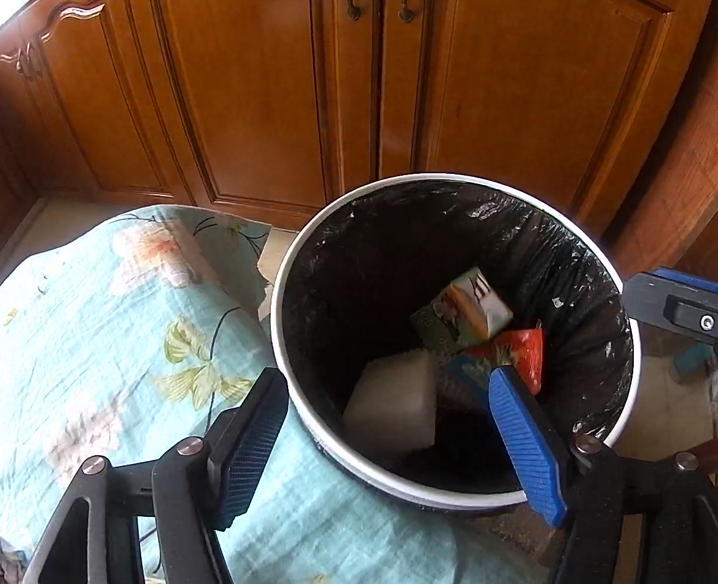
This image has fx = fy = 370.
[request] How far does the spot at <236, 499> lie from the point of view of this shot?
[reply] Roughly 7.1 centimeters from the viewpoint.
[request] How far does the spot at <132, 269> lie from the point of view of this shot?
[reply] Roughly 22.6 centimeters from the viewpoint.
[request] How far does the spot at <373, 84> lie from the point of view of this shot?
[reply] Roughly 48.3 centimeters from the viewpoint.
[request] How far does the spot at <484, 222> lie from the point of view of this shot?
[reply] Roughly 24.7 centimeters from the viewpoint.
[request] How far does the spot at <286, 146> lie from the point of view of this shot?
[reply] Roughly 62.4 centimeters from the viewpoint.
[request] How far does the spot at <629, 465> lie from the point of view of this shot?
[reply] Roughly 6.2 centimeters from the viewpoint.
